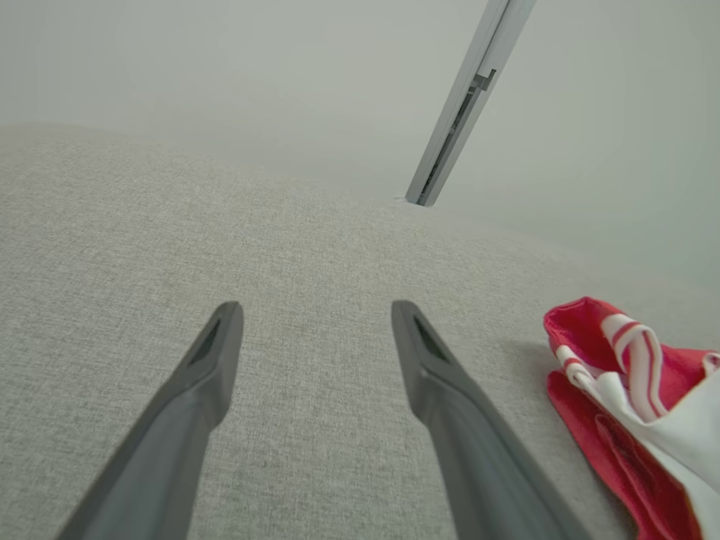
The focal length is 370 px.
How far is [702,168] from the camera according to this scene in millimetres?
811

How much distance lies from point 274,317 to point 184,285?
0.057 meters

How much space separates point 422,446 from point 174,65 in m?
0.757

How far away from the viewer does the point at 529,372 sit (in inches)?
9.69

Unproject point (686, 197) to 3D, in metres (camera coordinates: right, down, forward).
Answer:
(0.710, -0.157, 0.849)

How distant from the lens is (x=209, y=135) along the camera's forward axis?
0.728 metres

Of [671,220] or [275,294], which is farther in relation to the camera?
[671,220]

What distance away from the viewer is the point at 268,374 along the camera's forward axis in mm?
183

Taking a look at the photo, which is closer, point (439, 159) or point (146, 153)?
point (146, 153)

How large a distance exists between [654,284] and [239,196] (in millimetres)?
499

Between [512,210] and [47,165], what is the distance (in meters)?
0.823

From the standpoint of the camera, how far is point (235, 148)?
0.740 metres

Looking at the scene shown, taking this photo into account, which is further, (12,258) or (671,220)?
(671,220)

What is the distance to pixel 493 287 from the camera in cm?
32.1

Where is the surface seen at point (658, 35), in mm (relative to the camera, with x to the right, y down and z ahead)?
(511, -402, 665)

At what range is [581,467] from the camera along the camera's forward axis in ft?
0.655

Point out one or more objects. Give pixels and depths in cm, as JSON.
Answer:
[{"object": "garment", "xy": [663, 398], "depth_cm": 21.4}]

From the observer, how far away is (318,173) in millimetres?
783
